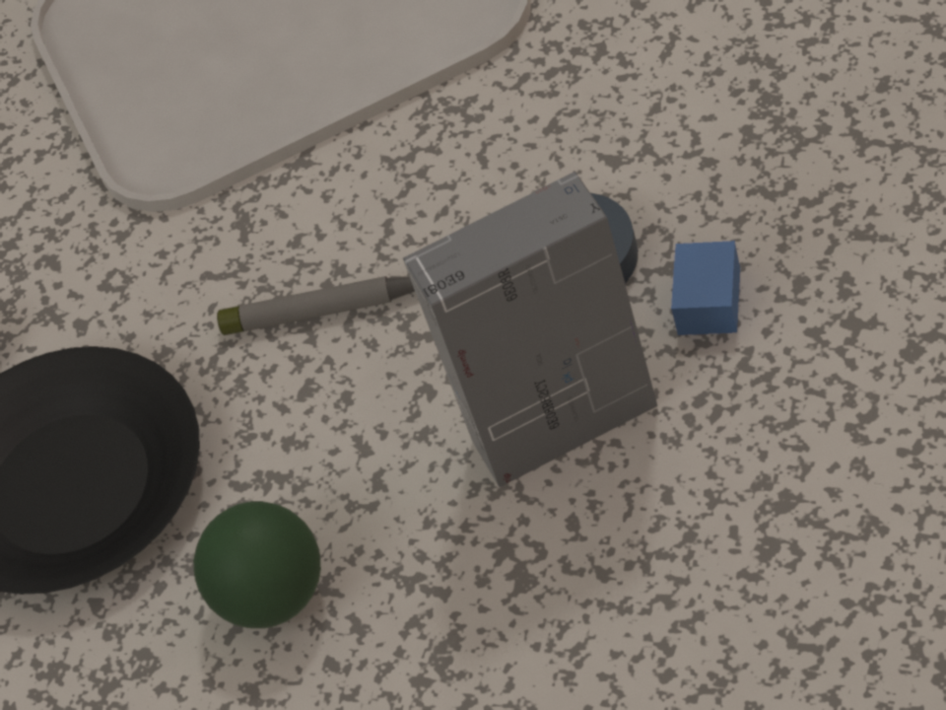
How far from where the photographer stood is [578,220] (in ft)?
4.080

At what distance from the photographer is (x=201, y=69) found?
1591 mm

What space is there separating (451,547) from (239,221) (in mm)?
278

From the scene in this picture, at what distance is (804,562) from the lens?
1.298 m

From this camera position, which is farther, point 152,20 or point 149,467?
point 152,20

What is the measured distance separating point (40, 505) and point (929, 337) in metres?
0.499

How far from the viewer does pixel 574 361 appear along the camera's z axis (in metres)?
1.313

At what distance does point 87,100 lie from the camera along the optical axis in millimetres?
1597

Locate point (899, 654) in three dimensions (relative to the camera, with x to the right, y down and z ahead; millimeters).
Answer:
(211, 148, 1257)

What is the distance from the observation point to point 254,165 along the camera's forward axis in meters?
1.528

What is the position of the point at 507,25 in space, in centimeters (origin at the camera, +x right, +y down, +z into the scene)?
(2.1, -20.1, 154.7)

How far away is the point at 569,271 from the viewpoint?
125.9 cm

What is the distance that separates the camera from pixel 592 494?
53.12 inches

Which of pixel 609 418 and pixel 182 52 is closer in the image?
pixel 609 418

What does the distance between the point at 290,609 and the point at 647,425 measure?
218 mm

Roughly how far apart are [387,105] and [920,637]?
48.9cm

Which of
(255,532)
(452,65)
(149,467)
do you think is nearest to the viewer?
(255,532)
